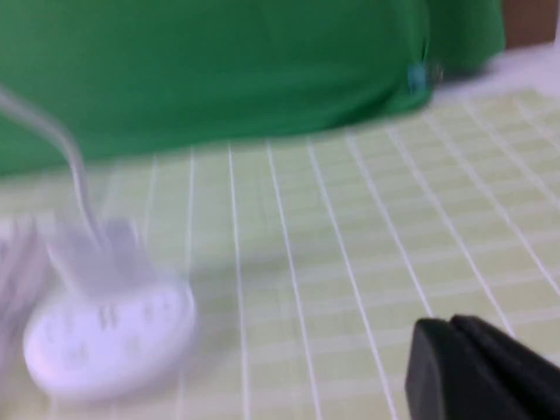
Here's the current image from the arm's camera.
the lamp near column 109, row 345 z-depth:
15 inches
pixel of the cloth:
column 338, row 74
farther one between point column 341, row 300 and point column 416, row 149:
Point column 416, row 149
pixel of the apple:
Not in this picture
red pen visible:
NO
